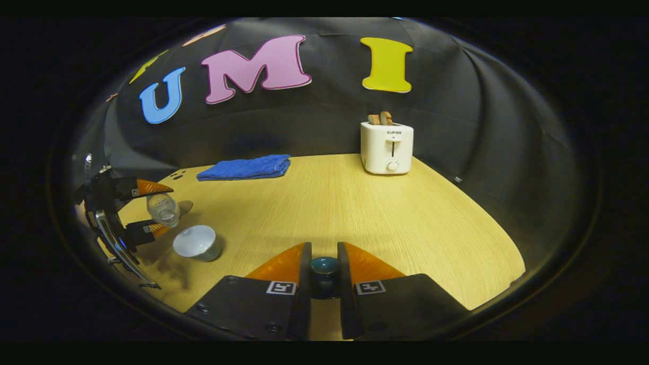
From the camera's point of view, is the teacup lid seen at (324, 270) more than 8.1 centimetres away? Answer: yes
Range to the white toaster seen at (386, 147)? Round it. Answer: around 41 centimetres
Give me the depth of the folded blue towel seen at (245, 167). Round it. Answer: around 56 centimetres
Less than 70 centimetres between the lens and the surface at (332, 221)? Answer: yes
